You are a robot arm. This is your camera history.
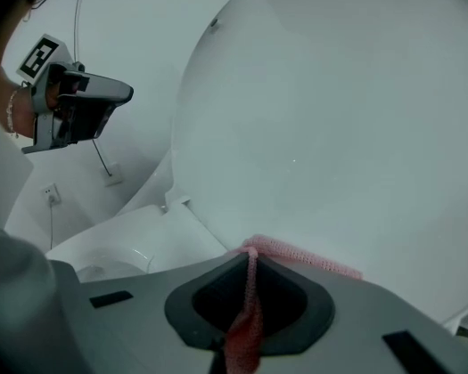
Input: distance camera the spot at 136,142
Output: 55.2 cm.
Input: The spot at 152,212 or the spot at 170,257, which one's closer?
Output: The spot at 170,257.
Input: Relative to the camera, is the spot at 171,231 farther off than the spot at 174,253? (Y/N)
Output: Y.
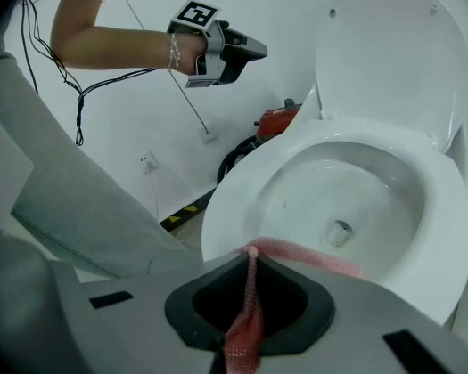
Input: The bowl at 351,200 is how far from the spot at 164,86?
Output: 87.8 cm.
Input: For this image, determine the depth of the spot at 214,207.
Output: 19.8 cm.
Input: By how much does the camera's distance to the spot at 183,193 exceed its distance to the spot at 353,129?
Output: 56.5 cm.
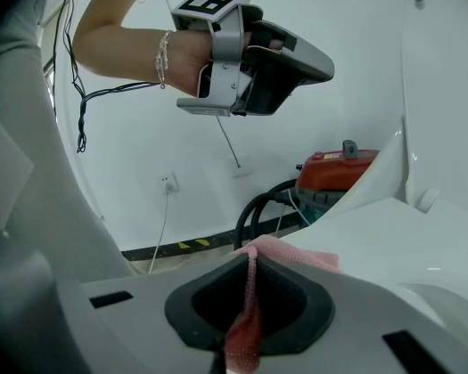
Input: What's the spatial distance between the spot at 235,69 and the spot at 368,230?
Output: 22.5 cm.
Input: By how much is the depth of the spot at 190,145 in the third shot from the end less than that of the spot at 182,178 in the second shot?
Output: 56.6 cm.
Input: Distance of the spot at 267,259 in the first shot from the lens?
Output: 9.1 cm.
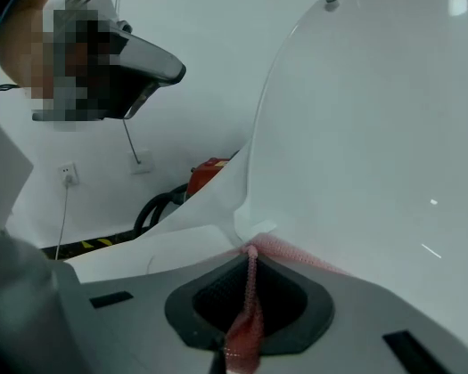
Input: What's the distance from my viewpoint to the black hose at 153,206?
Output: 57.8 cm.
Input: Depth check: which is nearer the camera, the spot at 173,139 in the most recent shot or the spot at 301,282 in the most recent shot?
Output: The spot at 301,282 in the most recent shot.
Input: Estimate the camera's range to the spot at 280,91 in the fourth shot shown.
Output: 10.9 cm.
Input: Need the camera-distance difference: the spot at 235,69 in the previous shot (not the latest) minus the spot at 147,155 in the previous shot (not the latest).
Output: -49.6 cm.
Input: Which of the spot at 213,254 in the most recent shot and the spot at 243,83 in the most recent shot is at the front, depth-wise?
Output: The spot at 213,254 in the most recent shot.
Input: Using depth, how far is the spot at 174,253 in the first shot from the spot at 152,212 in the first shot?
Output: 10.5 cm.
